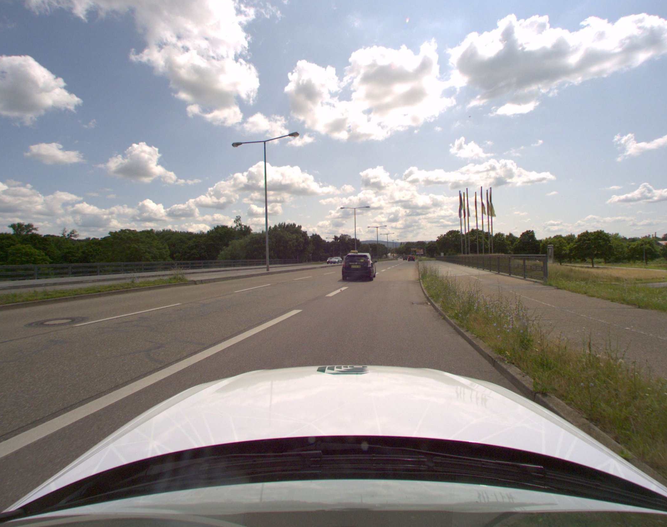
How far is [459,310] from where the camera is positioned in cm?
640

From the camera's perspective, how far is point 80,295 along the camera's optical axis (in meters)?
10.0

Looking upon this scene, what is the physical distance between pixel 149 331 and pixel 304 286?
8416 millimetres

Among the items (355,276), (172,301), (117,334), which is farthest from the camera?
(355,276)

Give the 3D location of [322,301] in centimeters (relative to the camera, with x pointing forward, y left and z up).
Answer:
(990, 35, -120)

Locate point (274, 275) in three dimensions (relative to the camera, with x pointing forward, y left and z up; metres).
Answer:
(21.56, 4.14, -0.80)

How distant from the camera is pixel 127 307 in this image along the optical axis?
8872 millimetres

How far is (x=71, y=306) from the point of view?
9.02 meters

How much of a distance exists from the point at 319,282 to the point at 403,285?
429cm

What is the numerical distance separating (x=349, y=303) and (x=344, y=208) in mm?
49576

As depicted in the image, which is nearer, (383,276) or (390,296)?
(390,296)

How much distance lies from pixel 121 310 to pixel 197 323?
3131mm

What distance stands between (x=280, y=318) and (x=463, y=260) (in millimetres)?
29336

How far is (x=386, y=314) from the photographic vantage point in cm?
781

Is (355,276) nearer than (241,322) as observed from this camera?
No

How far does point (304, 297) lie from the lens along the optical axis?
10910 mm

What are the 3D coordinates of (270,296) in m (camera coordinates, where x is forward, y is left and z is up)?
(11.10, 2.24, -1.17)

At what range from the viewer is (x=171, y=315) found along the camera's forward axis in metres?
7.76

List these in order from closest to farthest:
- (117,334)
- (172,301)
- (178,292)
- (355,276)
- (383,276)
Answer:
(117,334) → (172,301) → (178,292) → (355,276) → (383,276)

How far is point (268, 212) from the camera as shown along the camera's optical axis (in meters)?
23.9

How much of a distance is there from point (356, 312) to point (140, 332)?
188 inches

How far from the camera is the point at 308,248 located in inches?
2868

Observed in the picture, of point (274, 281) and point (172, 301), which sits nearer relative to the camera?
point (172, 301)
